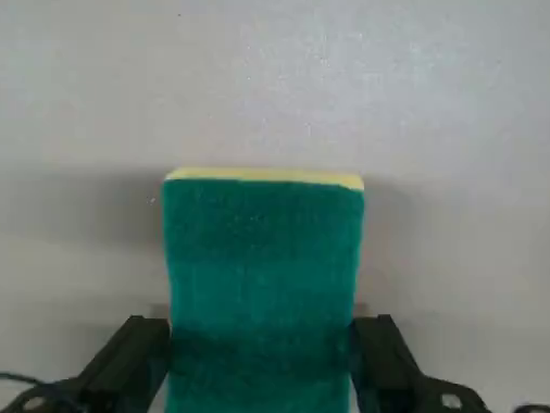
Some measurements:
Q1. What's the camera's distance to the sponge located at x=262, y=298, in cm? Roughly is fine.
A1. approximately 14 centimeters

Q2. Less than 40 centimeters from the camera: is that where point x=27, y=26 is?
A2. yes

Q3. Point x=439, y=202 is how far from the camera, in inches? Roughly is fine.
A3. approximately 6 inches

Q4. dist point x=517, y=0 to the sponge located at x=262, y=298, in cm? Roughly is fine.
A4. approximately 15 centimeters

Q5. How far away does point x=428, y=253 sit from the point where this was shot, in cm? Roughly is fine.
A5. approximately 17 centimeters

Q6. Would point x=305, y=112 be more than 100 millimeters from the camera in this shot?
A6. yes

